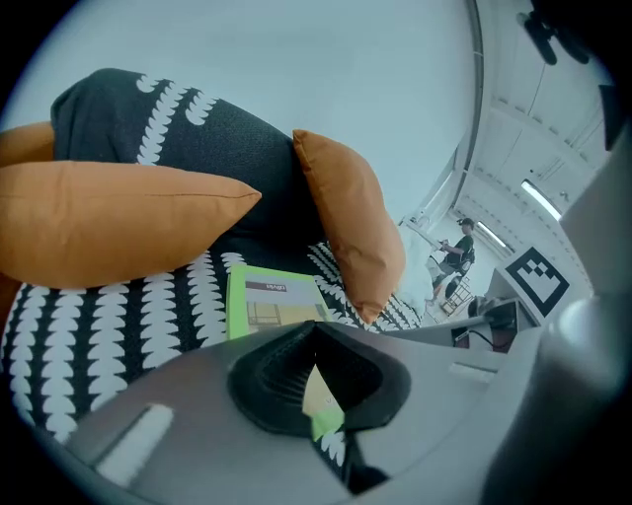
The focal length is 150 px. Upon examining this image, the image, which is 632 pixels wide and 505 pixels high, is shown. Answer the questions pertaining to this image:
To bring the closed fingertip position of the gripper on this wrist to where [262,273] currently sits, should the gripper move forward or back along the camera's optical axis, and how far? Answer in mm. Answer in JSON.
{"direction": "forward", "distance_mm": 128}

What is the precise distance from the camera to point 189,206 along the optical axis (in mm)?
133

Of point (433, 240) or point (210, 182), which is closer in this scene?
point (210, 182)

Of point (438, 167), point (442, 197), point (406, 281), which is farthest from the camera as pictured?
point (442, 197)

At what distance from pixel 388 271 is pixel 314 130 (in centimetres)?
47.7

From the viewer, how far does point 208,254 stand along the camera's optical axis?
0.255 meters

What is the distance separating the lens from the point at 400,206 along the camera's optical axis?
4.139ft

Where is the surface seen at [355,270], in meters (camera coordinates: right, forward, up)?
(0.097, 0.351, -0.054)

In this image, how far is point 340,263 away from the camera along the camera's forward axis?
0.390 metres

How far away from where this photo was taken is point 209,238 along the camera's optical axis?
0.540 feet

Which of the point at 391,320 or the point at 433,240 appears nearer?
the point at 391,320

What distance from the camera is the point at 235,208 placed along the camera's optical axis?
17.5 cm

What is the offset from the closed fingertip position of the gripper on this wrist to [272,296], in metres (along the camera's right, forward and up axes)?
(-0.072, 0.101, -0.018)

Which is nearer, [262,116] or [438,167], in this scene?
[262,116]

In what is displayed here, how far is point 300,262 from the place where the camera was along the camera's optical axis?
1.369ft

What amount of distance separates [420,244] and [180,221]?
36.75 inches

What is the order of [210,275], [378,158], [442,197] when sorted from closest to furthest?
1. [210,275]
2. [378,158]
3. [442,197]

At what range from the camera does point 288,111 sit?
327mm

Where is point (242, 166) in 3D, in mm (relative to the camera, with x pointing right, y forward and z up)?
(-164, 292, 185)

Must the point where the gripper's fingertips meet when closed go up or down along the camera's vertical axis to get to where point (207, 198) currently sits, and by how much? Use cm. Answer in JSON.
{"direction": "up", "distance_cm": 11.2}

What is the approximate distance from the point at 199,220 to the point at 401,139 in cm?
99.3

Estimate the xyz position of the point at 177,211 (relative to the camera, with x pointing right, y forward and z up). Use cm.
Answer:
(-14.7, 12.3, 3.9)

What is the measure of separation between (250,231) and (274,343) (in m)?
0.361

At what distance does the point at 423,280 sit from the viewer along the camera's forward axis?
776mm

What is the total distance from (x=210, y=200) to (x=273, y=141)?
267mm

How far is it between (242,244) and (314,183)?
0.231m

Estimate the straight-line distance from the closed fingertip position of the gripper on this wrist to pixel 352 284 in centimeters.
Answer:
26.5
